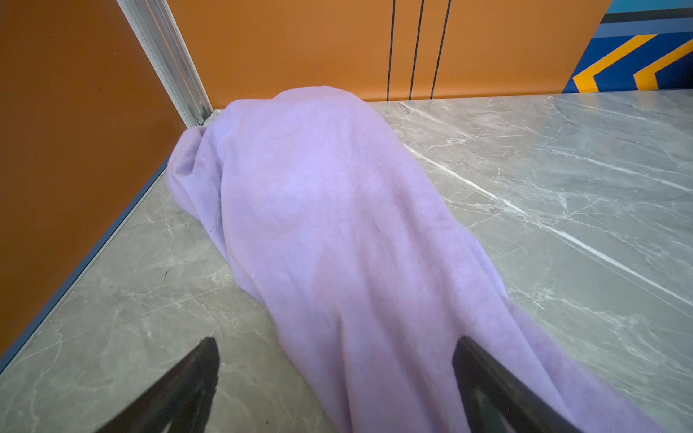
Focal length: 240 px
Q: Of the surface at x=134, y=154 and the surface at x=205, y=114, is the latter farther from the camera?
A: yes
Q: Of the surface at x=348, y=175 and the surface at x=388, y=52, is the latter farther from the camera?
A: yes
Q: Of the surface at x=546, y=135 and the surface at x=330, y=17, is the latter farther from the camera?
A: yes
